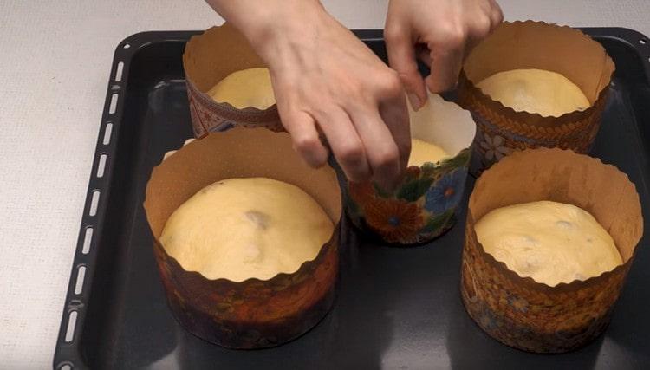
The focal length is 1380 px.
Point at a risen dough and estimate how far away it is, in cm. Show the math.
Pixel: (247, 230)
Edge pixels: (160, 236), (330, 223)
Span in the image = sqrt((330 - 160)**2 + (236 - 223)**2) = 170 px
Actual span ~ 11.3 cm
Distance from the camera = focal length * actual span / span in the image = 1380 * 11.3 / 170 = 91.7 cm
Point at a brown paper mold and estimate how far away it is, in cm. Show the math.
Pixel: (251, 295)
Edge pixels: (220, 133), (265, 346)
Span in the image = sqrt((265 - 220)**2 + (346 - 133)**2) = 218 px
Actual span ~ 14.4 cm
Distance from the camera = focal length * actual span / span in the image = 1380 * 14.4 / 218 = 91.2 cm
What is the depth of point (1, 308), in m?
0.950
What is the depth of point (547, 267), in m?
0.897
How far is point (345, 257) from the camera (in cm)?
97.0
